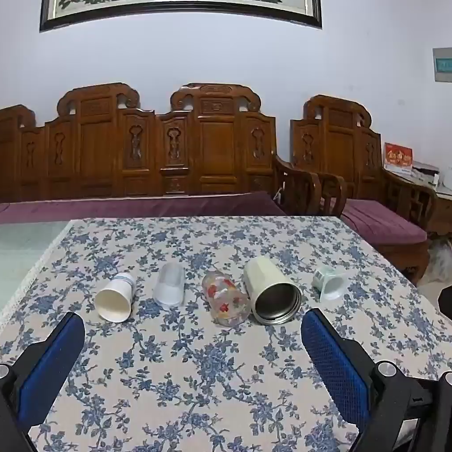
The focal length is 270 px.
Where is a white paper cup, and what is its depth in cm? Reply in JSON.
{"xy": [114, 298], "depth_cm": 45.8}
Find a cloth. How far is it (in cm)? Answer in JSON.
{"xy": [194, 400], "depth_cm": 32.8}
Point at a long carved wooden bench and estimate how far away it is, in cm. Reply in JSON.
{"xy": [123, 148], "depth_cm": 148.8}
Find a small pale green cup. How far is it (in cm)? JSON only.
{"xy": [328, 283], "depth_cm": 50.8}
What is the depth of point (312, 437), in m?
0.260
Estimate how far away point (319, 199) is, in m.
0.996
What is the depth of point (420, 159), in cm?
150.3
